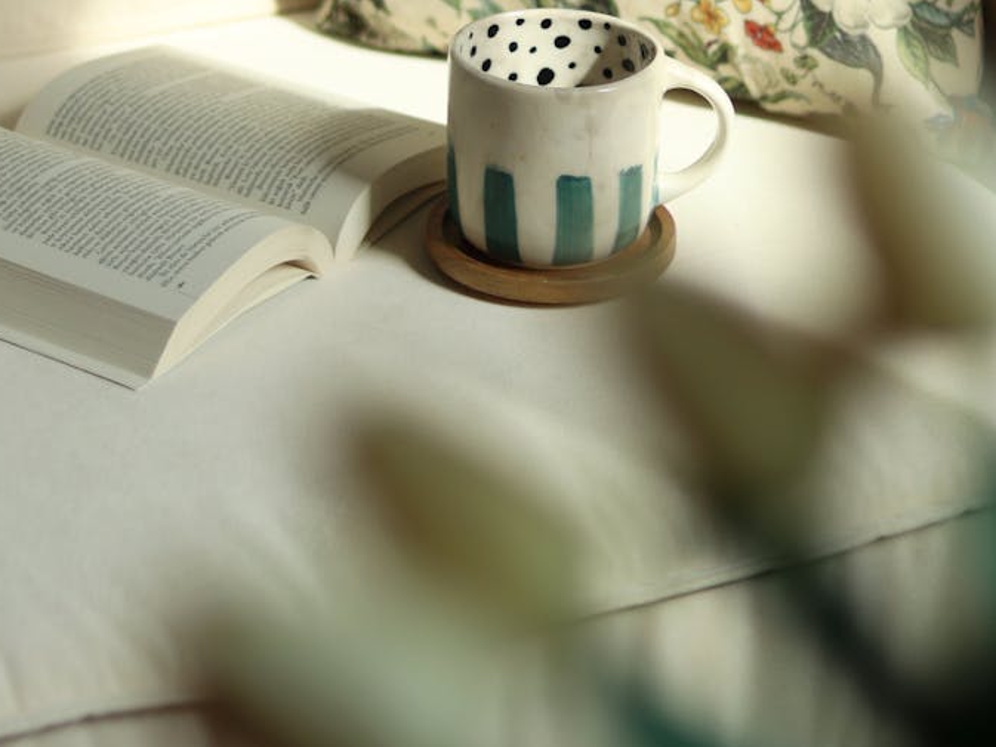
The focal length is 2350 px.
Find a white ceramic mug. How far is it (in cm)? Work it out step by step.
Position in the image: (563, 135)
Edge pixels: (456, 222), (662, 52)
Apparent span = √((662 − 456)² + (222 − 52)²) = 267 px
Actual span ≈ 10.9 cm
Distance from the camera = focal length × actual span / apparent span = 2350 × 10.9 / 267 = 95.9 cm
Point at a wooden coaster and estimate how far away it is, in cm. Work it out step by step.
Position in the image: (555, 275)
Edge pixels: (432, 258), (665, 265)
Apparent span = √((665 − 432)² + (265 − 258)²) = 233 px
Actual span ≈ 9.7 cm
Distance from the camera = focal length × actual span / apparent span = 2350 × 9.7 / 233 = 97.8 cm
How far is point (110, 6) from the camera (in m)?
1.23
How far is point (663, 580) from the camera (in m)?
0.84
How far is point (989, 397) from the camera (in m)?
0.90
